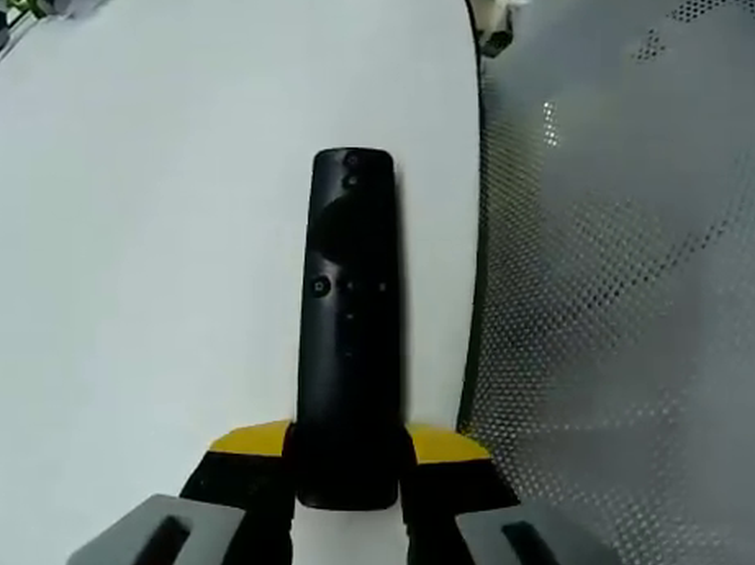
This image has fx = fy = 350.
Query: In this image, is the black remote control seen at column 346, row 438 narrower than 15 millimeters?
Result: no
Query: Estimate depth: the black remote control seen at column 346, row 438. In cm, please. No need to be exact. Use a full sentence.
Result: The z-distance from the camera to the black remote control seen at column 346, row 438 is 10 centimeters.
